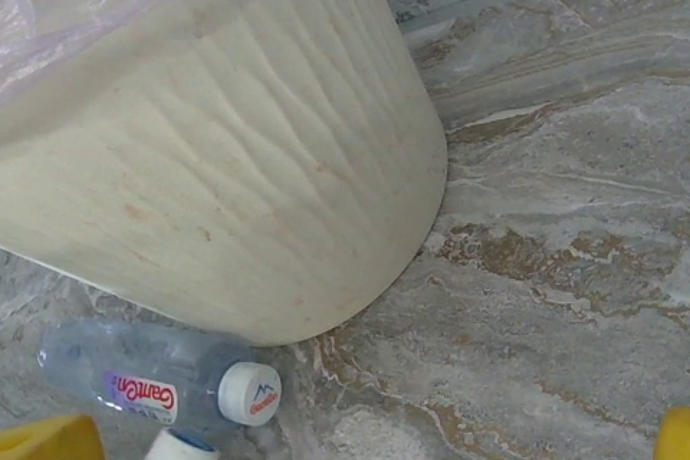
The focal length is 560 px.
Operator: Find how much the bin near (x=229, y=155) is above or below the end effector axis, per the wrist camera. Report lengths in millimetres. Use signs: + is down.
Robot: -6
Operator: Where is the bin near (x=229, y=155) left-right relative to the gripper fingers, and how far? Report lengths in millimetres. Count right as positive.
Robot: -55
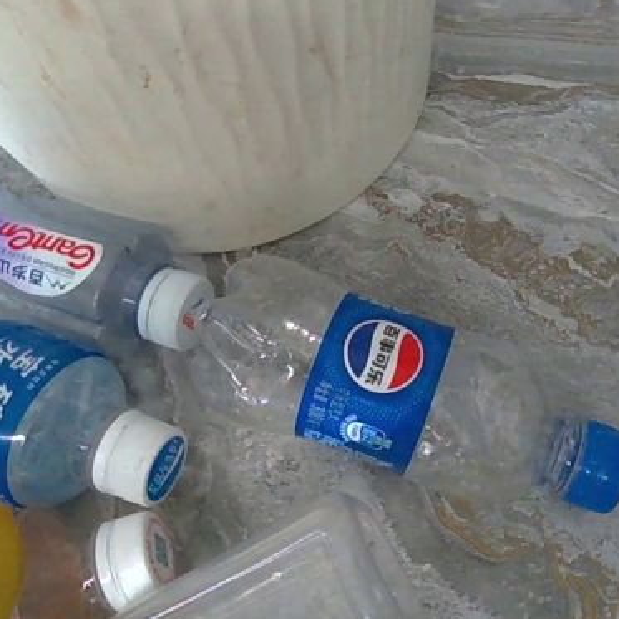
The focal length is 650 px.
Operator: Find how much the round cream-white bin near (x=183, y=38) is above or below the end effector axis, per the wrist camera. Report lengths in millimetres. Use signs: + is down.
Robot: -58
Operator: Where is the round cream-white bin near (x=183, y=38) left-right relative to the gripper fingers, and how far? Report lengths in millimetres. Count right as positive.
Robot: -43
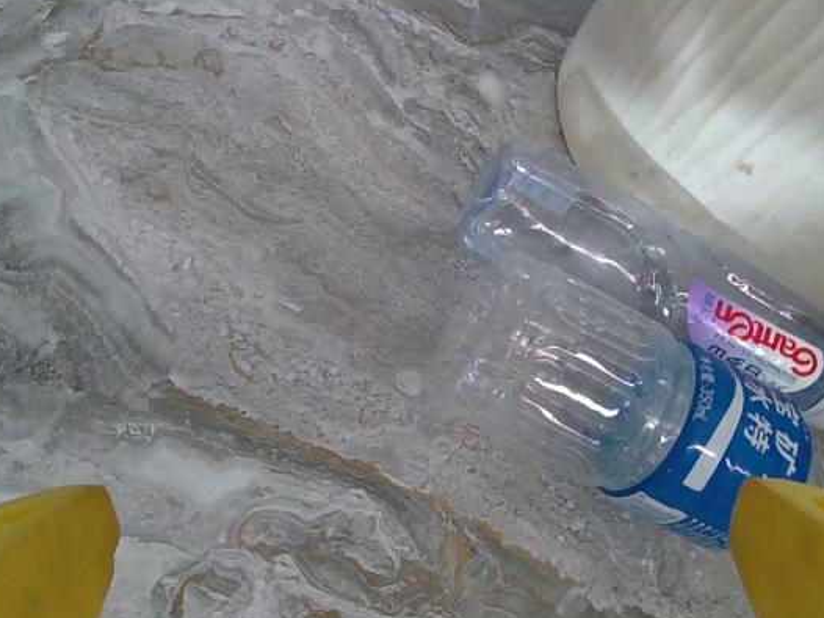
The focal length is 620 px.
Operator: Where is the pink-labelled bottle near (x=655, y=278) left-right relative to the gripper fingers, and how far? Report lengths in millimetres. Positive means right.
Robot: 90
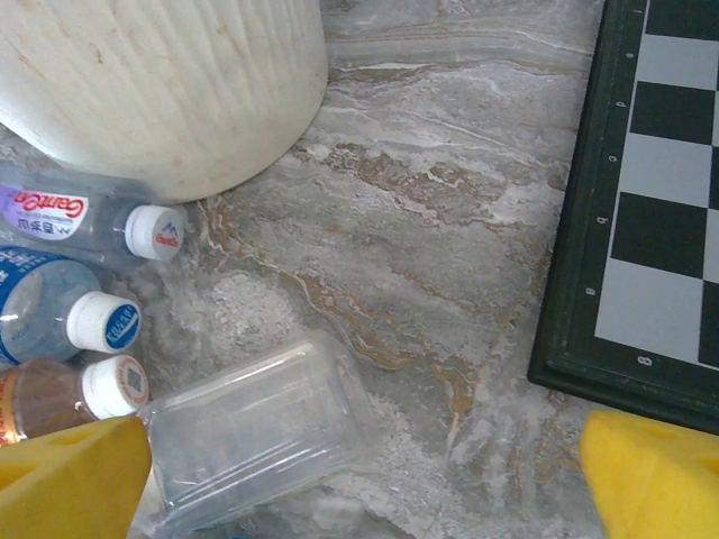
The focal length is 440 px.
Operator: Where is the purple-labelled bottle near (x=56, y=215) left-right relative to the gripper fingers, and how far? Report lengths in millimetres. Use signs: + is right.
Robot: -171
